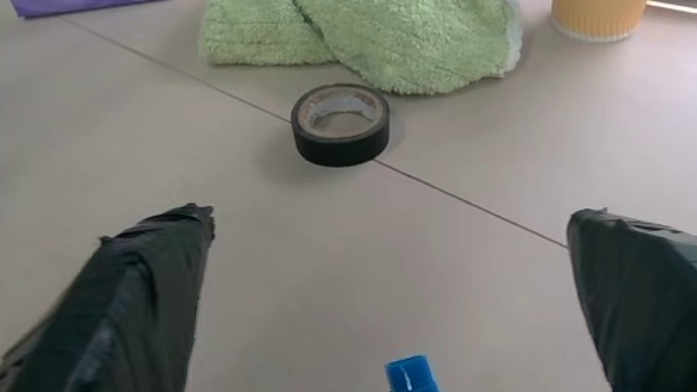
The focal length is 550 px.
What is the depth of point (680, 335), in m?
0.068
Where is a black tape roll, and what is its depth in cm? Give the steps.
Location: (343, 149)
Opposite edges: (293, 125), (388, 125)
Apparent span = 388 - 293 = 95 px
Actual span: about 4.9 cm
Distance = focal length * actual span / apparent span = 550 * 4.9 / 95 = 28.4 cm
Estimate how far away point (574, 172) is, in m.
0.265
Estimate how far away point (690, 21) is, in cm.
34.6
